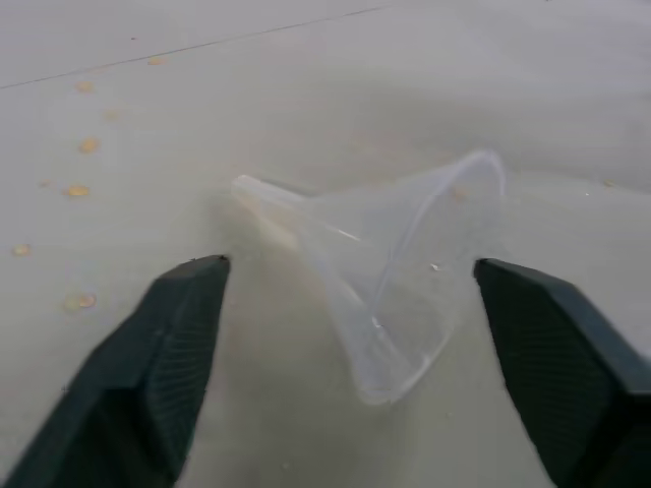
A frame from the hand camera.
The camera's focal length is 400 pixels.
1. Give the depth of the spot at pixel <59, 82> relative to the camera.
1: 14.7 inches
2: 7.8 inches
2
2. How far from the camera would you say the spot at pixel <99, 143> is?
1: 3.4 inches
2: 6.8 inches
3: 1.7 inches
2
3. Nearer to camera: the spot at pixel <100, 147>, or the spot at pixel <198, 311>?
1: the spot at pixel <100, 147>
2: the spot at pixel <198, 311>
2
4. Estimate the distance from the camera to the spot at pixel <65, 202>.
1: 9.2 inches
2: 5.9 inches
2
5. please estimate depth for the spot at pixel <202, 53>
1: 8.9 inches
2: 5.9 inches
1
